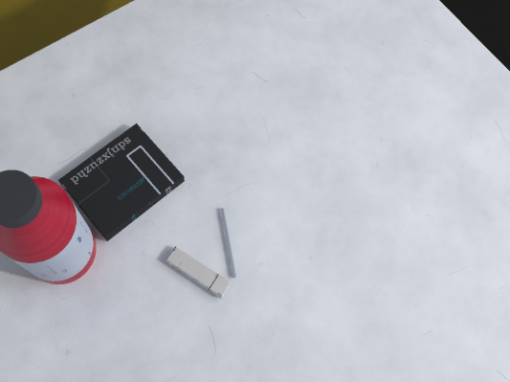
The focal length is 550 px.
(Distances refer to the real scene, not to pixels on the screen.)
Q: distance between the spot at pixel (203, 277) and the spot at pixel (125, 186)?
About 0.094 m

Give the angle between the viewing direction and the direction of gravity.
About 20 deg

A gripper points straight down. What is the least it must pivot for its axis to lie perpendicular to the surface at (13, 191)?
About 0 deg

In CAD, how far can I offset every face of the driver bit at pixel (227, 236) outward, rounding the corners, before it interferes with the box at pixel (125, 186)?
About 0.037 m

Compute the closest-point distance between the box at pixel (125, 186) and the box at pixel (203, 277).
About 0.038 m

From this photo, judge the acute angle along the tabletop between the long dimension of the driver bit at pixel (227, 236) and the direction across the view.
About 79 deg

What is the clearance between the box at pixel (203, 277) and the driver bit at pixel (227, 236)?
About 0.004 m

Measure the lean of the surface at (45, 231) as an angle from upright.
About 27 deg

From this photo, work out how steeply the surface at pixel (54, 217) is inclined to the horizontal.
About 63 deg

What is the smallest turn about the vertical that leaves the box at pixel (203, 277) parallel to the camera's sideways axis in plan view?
About 32 deg

